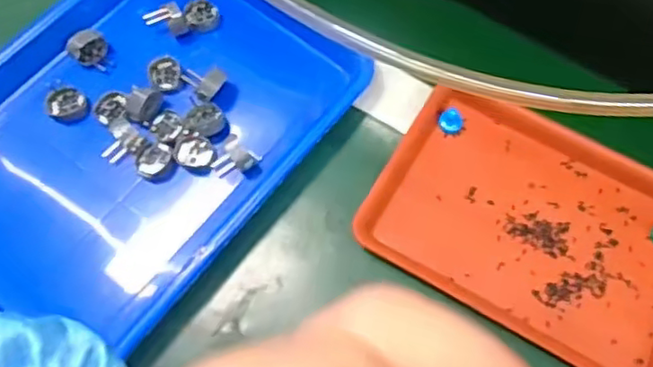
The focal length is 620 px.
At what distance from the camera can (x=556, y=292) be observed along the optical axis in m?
0.44

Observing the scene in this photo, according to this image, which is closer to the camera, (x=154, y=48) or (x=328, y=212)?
(x=328, y=212)

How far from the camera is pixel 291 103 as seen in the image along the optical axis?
58.3cm

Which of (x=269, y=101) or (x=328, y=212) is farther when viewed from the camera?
(x=269, y=101)

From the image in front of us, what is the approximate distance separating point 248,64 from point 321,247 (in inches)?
7.59

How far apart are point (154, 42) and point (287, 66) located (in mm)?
114

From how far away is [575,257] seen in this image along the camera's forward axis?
446mm

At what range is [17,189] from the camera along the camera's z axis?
564 millimetres

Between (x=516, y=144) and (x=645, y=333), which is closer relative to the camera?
(x=645, y=333)

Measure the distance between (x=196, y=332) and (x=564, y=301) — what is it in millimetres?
263

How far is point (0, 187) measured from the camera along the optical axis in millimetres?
559

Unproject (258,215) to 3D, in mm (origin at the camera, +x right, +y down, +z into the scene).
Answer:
(-50, 24, 497)

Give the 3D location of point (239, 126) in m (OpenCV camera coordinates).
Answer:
(-0.077, -0.054, 0.579)

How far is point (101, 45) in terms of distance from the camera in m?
0.54

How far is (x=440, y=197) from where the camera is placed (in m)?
0.47

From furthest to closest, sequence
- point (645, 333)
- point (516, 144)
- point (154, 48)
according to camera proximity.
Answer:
1. point (154, 48)
2. point (516, 144)
3. point (645, 333)

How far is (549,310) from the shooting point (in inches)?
17.16

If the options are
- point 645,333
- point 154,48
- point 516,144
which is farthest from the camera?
point 154,48

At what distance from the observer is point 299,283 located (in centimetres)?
46.5

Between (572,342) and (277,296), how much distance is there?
21.0cm

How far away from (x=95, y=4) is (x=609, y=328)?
493 millimetres

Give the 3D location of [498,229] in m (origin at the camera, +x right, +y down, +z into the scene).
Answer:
(0.130, 0.034, 0.460)
